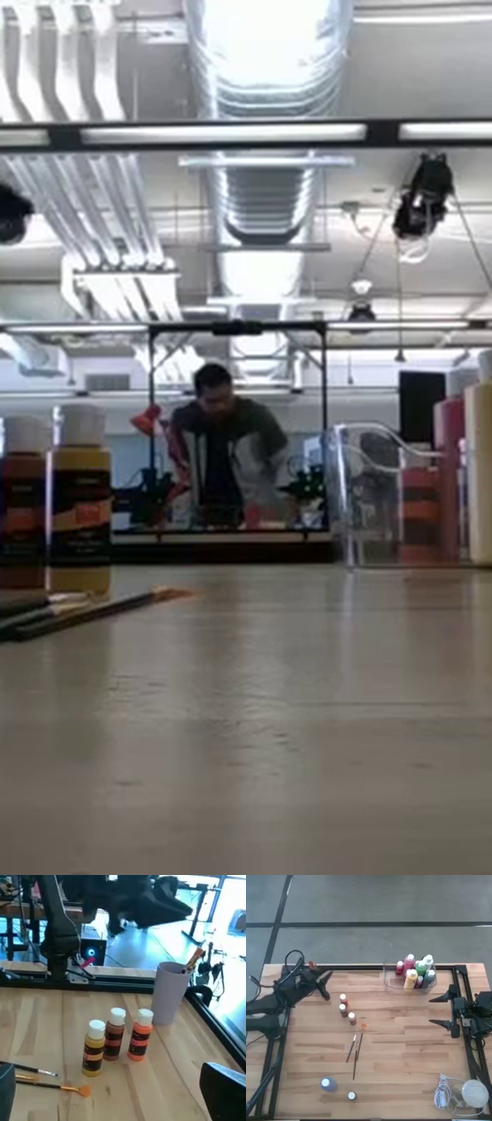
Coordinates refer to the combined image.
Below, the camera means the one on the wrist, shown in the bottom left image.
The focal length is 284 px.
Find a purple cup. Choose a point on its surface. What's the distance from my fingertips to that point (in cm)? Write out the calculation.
Where the fingertips would meet: at (115, 1077), depth ~ 10.9 cm
Purple cup: at (168, 993), depth ~ 62.2 cm
Forward = object depth - fingertip depth = 62.2 - 10.9 = 51.3 cm
Right of the fingertips ~ 16.7 cm
Down from the fingertips ~ -9.8 cm
Distance = sqrt(forward**2 + right**2 + down**2) = sqrt(51.3**2 + 16.7**2 + (-9.8)**2) = 54.8 cm
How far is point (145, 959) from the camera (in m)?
3.220
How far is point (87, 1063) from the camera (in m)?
0.482
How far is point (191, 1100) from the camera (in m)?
0.469
